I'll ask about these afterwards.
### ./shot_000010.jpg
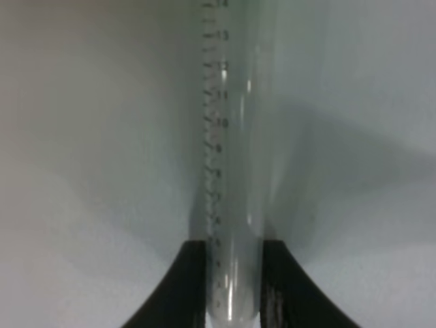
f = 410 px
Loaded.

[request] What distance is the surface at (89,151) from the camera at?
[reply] The surface at (89,151) has a depth from the camera of 0.117 meters.
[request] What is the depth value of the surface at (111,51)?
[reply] In this image, the depth of the surface at (111,51) is roughly 0.108 meters.
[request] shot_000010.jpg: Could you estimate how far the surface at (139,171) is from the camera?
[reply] The surface at (139,171) appears at a camera distance of 0.117 meters.
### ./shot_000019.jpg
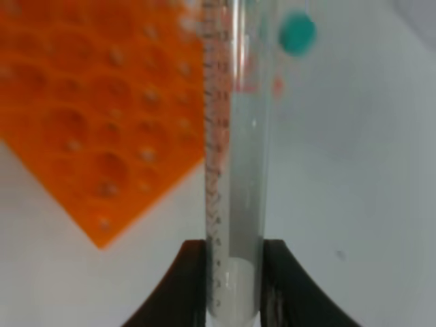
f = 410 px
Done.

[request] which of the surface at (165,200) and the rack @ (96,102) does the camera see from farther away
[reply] Between the rack @ (96,102) and the surface at (165,200), the one that lies farther from the camera is the surface at (165,200).
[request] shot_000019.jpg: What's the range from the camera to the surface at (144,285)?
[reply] Relative to the camera, the surface at (144,285) sits at a depth of 0.291 meters.
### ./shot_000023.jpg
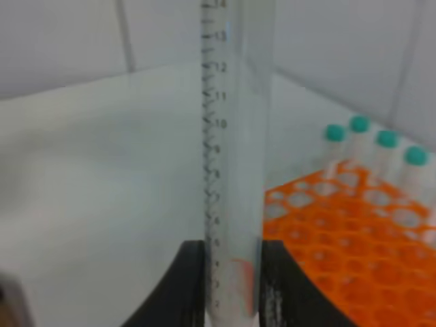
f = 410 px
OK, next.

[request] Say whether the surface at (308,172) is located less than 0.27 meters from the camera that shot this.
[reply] No.
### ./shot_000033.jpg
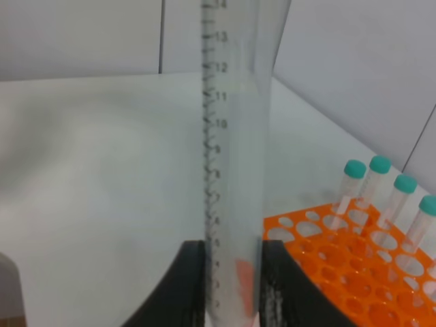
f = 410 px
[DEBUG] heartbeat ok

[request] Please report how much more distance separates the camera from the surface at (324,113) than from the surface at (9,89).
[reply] In this image, the surface at (324,113) is behind the surface at (9,89) by roughly 0.173 meters.
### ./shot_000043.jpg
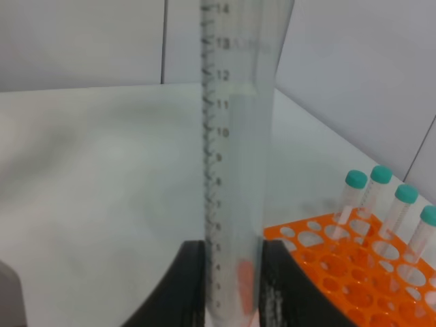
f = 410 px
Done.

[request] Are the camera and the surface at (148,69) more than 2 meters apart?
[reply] No.
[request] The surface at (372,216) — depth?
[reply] The distance between the lens and the surface at (372,216) is 0.476 meters.
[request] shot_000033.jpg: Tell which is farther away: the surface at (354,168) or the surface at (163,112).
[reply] Given the surface at (354,168) and the surface at (163,112), the farther one from the lens is the surface at (163,112).
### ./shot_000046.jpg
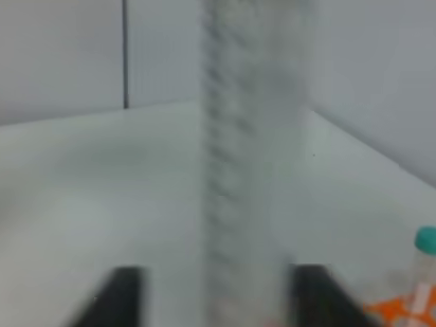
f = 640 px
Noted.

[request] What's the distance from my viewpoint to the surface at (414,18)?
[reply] The distance from the camera to the surface at (414,18) comes out to 0.786 meters.
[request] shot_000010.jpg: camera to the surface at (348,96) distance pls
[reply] The distance from the camera to the surface at (348,96) comes out to 0.105 meters.
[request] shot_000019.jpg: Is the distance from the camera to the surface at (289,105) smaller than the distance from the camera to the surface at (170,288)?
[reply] No.
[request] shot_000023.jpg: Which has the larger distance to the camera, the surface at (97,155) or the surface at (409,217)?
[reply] Depth comparison of the surface at (97,155) and the surface at (409,217): the farther is the surface at (97,155).
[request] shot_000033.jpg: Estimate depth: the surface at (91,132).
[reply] From where the picture was taken, the surface at (91,132) is about 0.625 meters away.
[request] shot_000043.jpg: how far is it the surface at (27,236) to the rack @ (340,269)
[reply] Taking depth into account, the surface at (27,236) and the rack @ (340,269) are 0.334 meters apart.
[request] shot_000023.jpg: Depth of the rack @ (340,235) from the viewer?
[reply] The rack @ (340,235) is at a depth of 0.400 meters.
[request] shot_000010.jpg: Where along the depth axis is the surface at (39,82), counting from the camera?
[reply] The distance between the lens and the surface at (39,82) is 0.112 meters.
